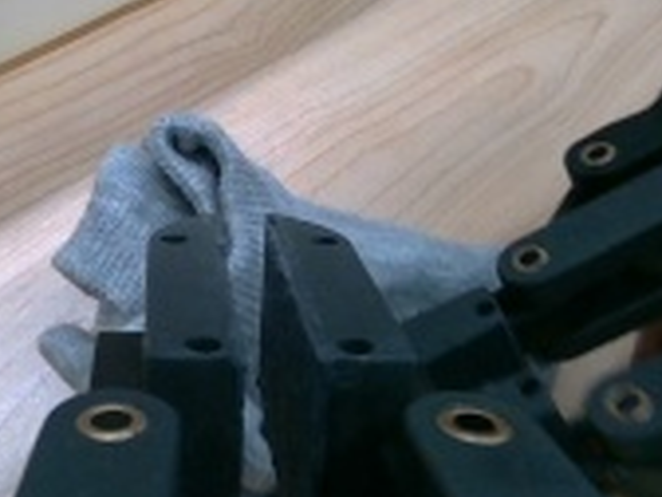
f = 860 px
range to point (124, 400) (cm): 7
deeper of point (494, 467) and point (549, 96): point (549, 96)
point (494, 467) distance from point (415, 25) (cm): 21
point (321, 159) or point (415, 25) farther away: point (415, 25)
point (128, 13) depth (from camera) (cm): 23
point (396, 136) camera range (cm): 23
